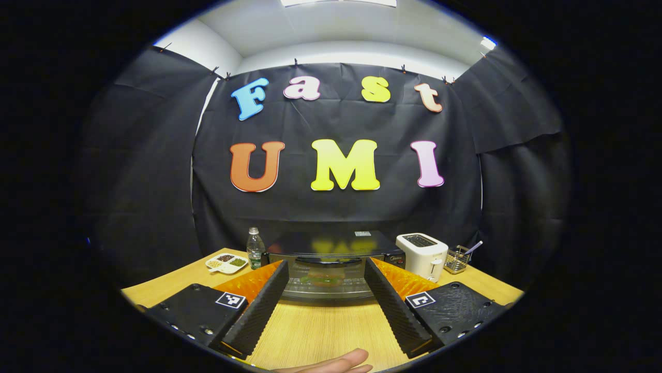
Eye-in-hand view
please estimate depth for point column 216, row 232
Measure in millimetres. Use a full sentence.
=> In this image, the depth of point column 216, row 232 is roughly 734 millimetres.
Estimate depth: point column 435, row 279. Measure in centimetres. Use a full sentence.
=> The distance between the lens and point column 435, row 279 is 33.3 centimetres.
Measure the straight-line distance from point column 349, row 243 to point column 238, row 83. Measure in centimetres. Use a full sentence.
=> Between point column 349, row 243 and point column 238, row 83, the distance is 126.2 centimetres.
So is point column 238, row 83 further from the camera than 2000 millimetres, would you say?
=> nope
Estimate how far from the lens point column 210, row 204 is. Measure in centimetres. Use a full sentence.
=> From the viewpoint of this photo, point column 210, row 204 is 73.5 centimetres away.
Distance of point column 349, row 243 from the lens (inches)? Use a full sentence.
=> From the lens, point column 349, row 243 is about 15.1 inches away.
